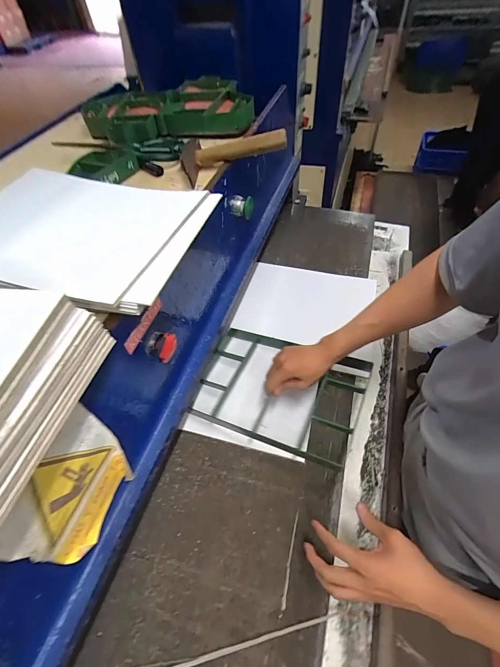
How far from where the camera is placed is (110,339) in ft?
0.949

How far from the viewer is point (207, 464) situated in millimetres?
528

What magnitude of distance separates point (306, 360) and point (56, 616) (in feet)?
1.498

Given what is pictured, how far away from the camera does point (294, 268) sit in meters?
0.828

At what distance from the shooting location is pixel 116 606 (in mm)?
410

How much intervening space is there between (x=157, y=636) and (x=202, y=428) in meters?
0.292

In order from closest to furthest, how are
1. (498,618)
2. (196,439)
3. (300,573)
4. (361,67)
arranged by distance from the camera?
(498,618) < (300,573) < (196,439) < (361,67)

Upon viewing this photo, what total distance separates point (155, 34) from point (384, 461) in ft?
3.722

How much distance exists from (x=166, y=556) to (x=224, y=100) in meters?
0.796

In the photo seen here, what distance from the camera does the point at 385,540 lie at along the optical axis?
0.375m

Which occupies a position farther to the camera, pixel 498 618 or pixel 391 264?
pixel 391 264

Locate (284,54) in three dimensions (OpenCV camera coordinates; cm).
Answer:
(11.9, -94.8, 113.7)

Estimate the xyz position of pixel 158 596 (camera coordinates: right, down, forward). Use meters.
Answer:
(-0.130, 0.380, 0.414)

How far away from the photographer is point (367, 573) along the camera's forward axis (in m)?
0.351

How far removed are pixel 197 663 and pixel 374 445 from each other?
42.0 cm

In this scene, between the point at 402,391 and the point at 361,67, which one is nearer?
the point at 402,391

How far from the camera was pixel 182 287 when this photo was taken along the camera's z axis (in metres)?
0.452

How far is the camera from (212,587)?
1.376 feet

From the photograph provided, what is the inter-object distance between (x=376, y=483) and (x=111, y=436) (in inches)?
17.65

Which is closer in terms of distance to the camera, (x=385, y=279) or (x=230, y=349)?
(x=230, y=349)

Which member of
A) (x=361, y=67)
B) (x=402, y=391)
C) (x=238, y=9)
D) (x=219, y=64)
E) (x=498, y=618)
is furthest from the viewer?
(x=361, y=67)

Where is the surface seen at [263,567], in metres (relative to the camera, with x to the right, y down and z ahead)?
(0.020, 0.350, 0.432)

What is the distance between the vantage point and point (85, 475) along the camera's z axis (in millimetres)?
311
